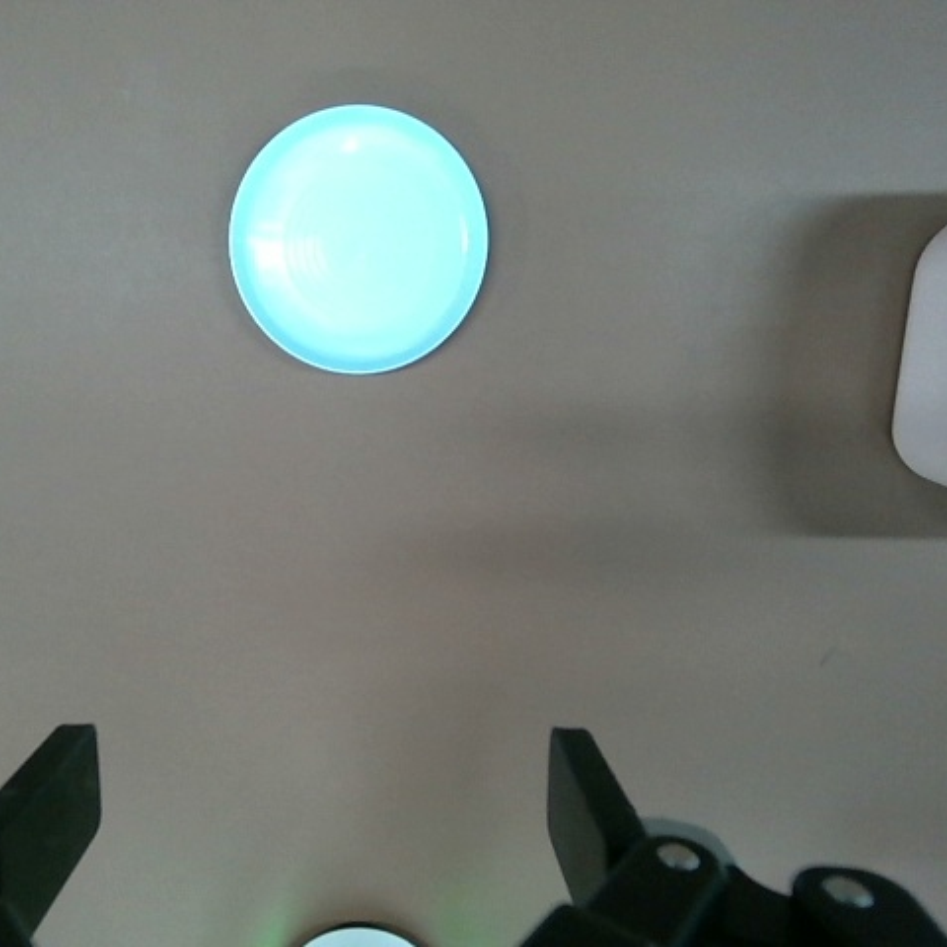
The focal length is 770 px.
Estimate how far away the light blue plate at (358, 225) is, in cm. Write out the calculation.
True span ≈ 18.6 cm
Edges: (359, 105), (359, 371)
Span in the image = 371 - 105 = 266 px
Distance = focal length * true span / span in the image = 770 * 18.6 / 266 = 53.8 cm
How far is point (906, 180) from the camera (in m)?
0.547
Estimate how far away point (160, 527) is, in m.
0.613
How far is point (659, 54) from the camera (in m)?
0.535
